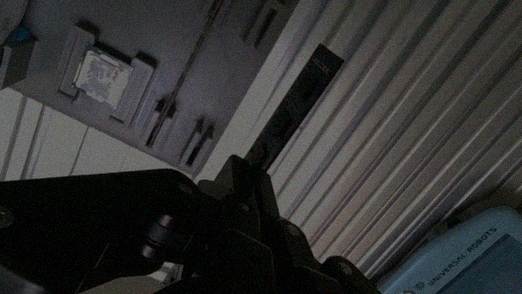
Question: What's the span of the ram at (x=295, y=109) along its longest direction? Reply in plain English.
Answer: Somewhere around 47 millimeters.

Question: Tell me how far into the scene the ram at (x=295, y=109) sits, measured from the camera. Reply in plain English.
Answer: Roughly 128 millimeters.

